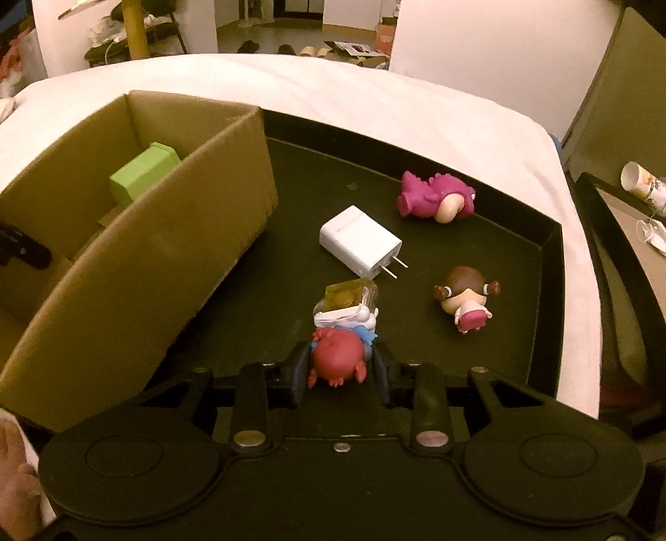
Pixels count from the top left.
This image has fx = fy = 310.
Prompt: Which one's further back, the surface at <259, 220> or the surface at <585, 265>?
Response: the surface at <585, 265>

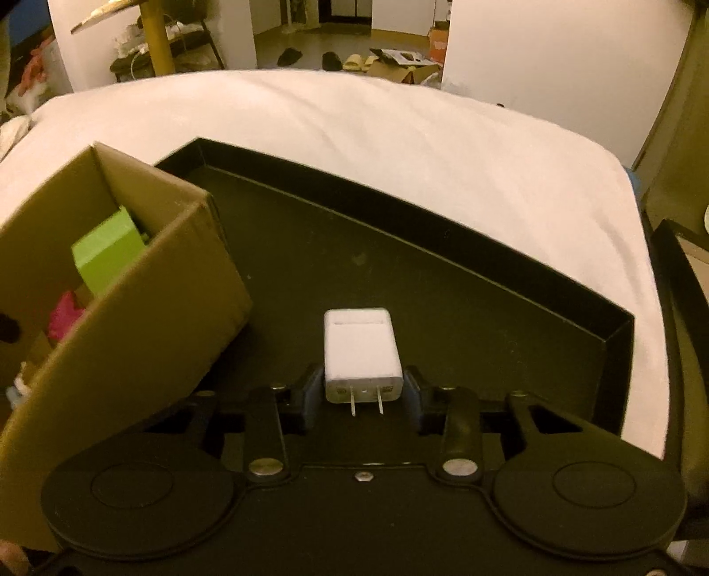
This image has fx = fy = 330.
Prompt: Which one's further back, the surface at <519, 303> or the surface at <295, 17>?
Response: the surface at <295, 17>

